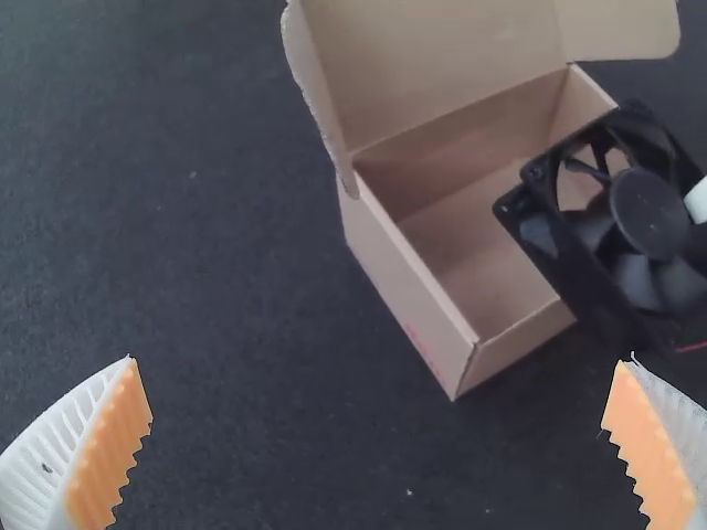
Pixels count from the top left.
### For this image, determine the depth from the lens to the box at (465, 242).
It's roughly 395 mm from the lens.

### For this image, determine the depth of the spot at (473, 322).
It's roughly 369 mm from the lens.

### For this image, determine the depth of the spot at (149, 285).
It's roughly 382 mm from the lens.

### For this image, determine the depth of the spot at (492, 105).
It's roughly 353 mm from the lens.

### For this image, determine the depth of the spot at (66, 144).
It's roughly 444 mm from the lens.

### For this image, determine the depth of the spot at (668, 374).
It's roughly 352 mm from the lens.

